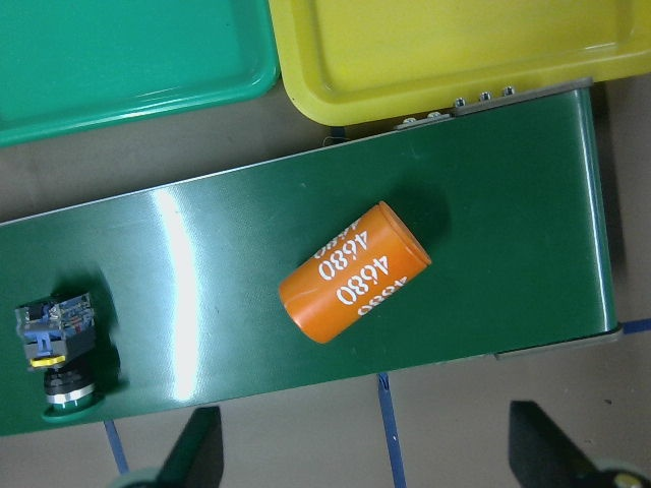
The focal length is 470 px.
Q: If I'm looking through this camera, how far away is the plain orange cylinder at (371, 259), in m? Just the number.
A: 0.25
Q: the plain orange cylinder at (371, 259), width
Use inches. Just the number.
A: 2
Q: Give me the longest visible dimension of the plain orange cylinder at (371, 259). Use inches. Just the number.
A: 3
